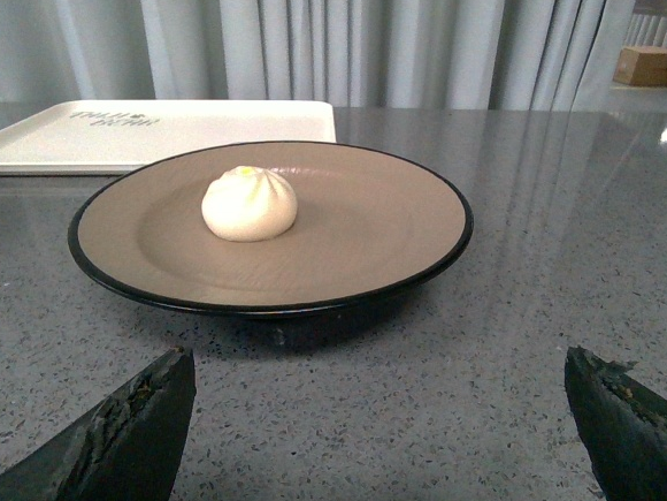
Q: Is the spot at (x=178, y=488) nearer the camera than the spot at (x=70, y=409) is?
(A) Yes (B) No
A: A
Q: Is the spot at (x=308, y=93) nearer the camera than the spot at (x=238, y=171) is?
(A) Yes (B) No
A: B
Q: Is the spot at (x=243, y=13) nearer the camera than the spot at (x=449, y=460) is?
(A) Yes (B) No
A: B
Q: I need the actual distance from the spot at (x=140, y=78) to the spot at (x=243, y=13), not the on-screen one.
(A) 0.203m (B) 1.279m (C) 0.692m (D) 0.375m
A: A
